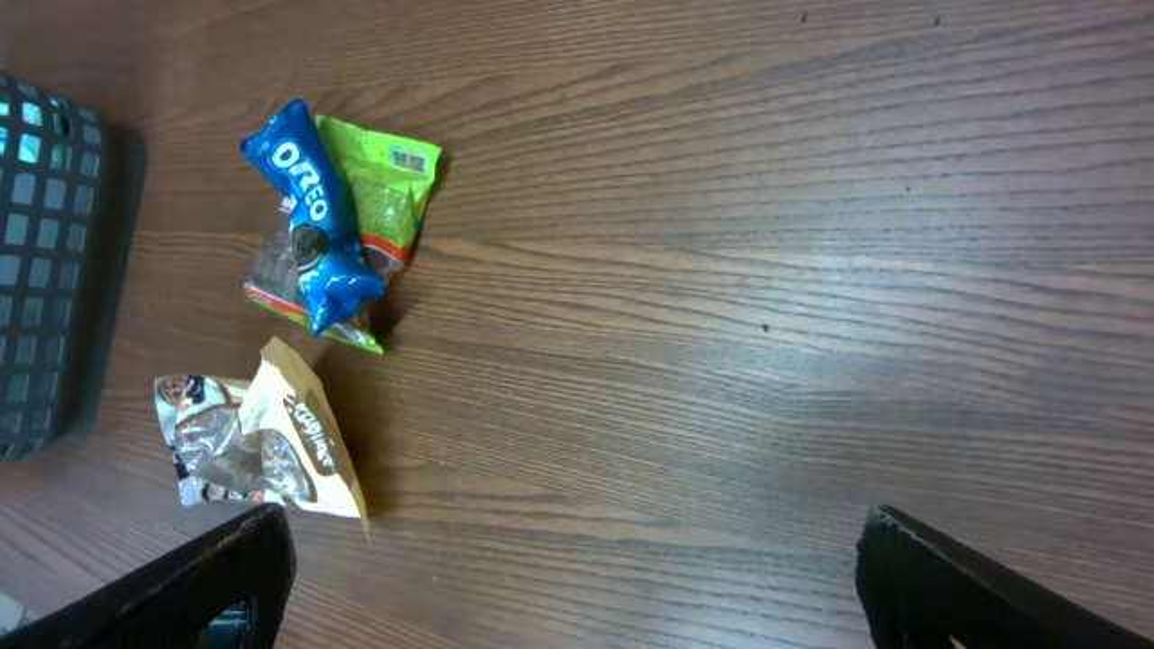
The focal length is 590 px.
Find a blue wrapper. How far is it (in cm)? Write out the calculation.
Location: (285, 152)
Opposite edges: (272, 119), (352, 316)
Size in the image = sqrt((352 - 272)^2 + (316 - 119)^2) = 213 px
True size ≈ 15.5 cm
Distance = focal length * true size / size in the image = 590 * 15.5 / 213 = 42.9 cm
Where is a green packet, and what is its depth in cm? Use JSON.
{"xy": [386, 163], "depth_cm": 43.7}
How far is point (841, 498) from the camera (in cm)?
31.5
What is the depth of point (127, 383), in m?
0.588
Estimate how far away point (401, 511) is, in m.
0.438
